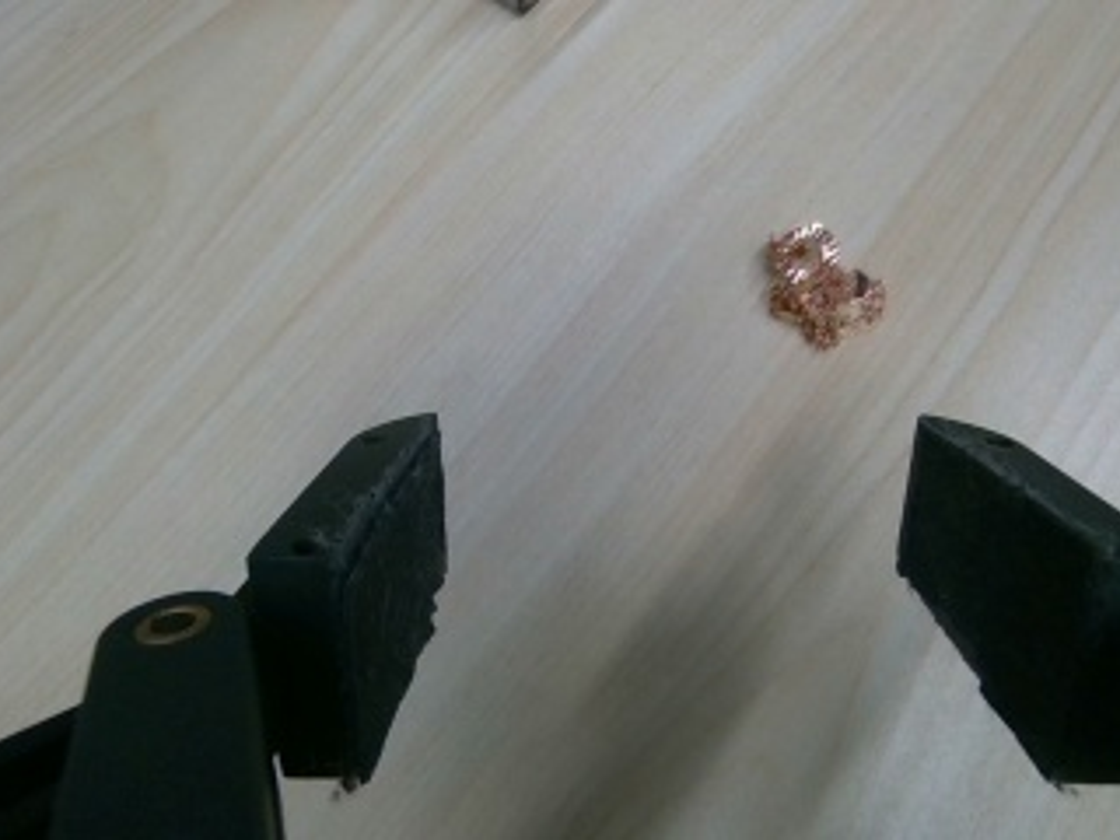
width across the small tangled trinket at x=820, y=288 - 0.016 m
